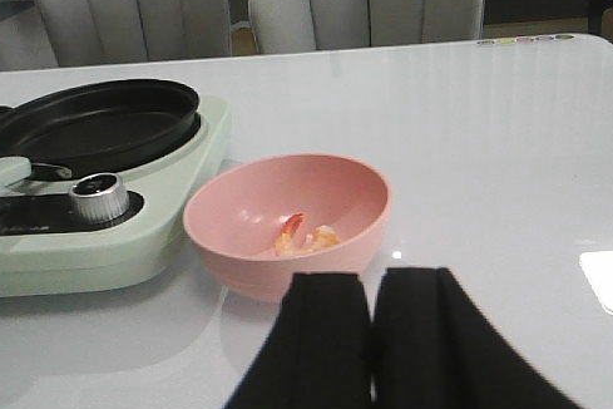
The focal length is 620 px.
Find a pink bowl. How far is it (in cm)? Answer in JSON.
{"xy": [233, 220], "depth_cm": 43.1}
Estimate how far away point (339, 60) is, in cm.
85.4
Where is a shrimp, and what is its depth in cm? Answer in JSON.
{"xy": [281, 245], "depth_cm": 43.0}
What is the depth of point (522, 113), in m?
0.648
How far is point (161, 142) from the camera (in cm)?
45.9
